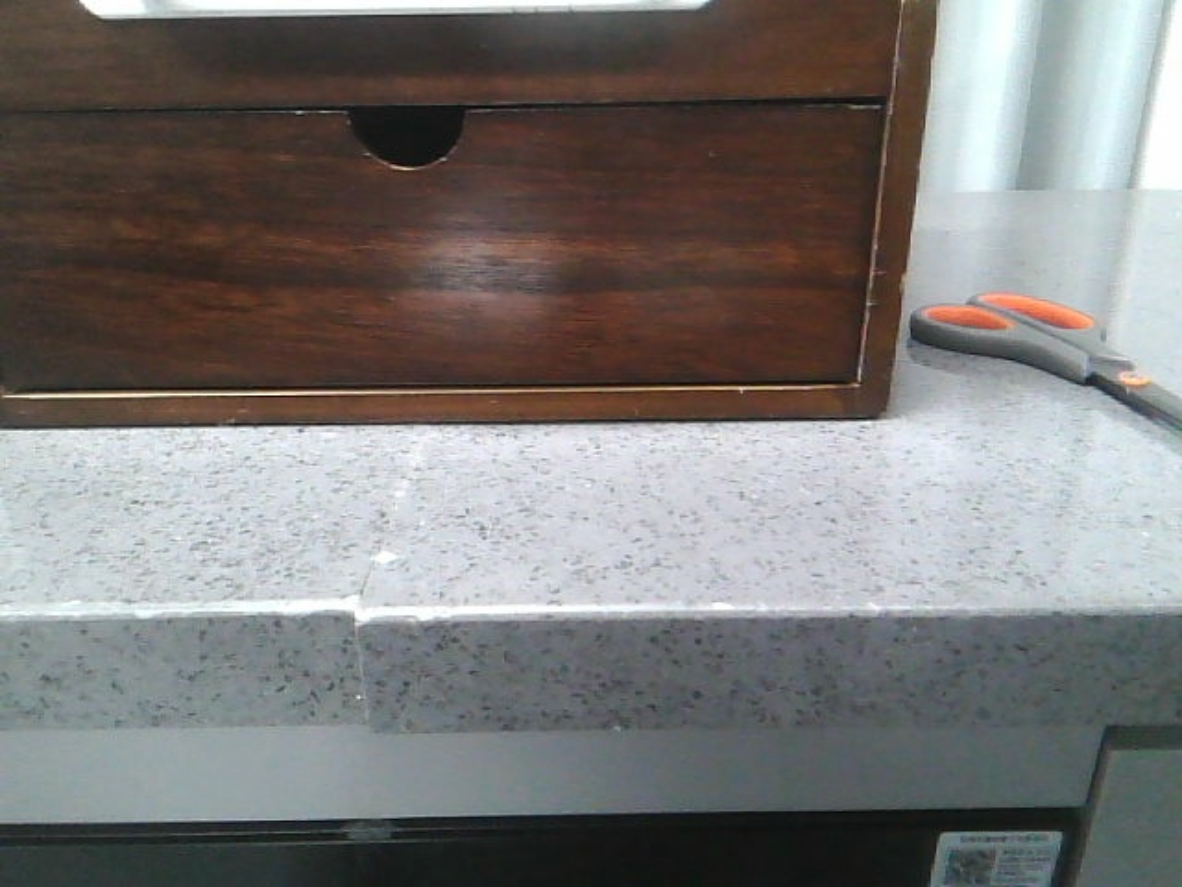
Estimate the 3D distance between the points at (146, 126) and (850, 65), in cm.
23.7
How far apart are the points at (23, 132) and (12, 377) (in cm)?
9.1
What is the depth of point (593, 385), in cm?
34.4
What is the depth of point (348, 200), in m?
0.317
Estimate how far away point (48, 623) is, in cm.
24.1
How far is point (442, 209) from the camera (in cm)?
31.8
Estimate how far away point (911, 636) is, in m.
0.240
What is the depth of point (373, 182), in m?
0.315
